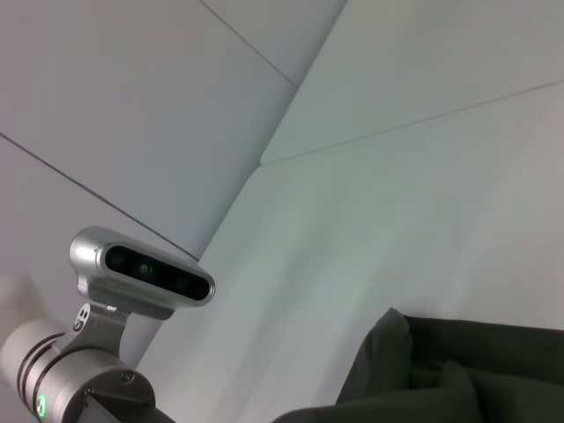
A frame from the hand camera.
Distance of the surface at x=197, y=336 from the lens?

Roughly 77.0cm.

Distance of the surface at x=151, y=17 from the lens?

Roughly 94.0cm.

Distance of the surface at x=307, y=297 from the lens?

Roughly 60.2cm.

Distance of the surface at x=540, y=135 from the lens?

Roughly 46.3cm.

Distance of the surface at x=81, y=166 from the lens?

Roughly 87.6cm.

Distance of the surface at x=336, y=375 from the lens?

Roughly 48.7cm.

